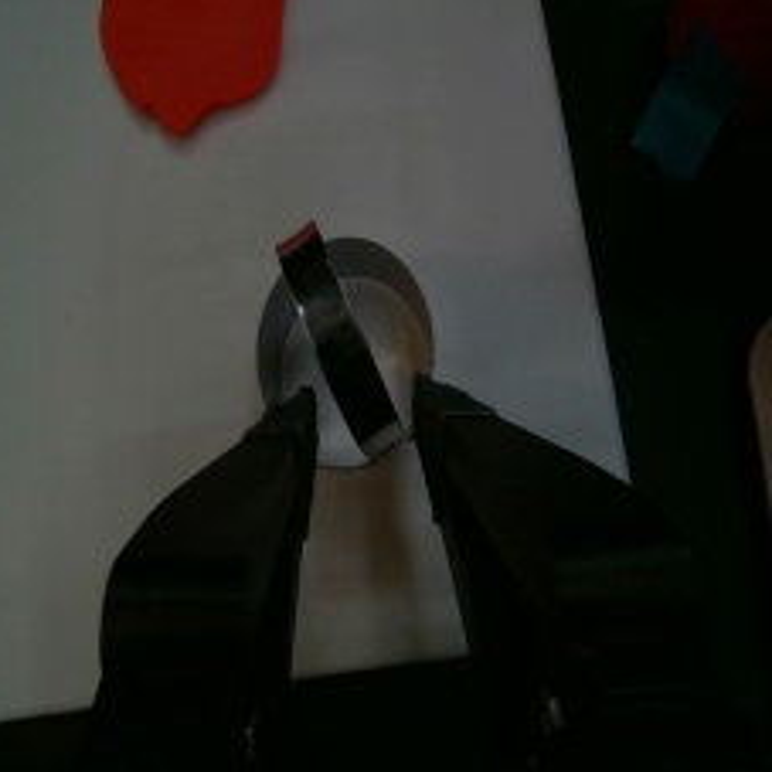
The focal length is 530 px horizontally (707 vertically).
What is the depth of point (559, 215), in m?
0.20
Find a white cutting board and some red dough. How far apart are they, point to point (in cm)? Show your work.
White cutting board: at (93, 283), depth ≈ 21.5 cm
Red dough: at (192, 5), depth ≈ 22.1 cm
Offset across the image ≈ 9.6 cm
Depth offset = 22.1 - 21.5 = 0.6 cm
Total distance = √(offset across the image² + depth offset²) = √(9.6² + 0.6²) = 9.6 cm
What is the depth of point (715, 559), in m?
0.18
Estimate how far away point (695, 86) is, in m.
0.20
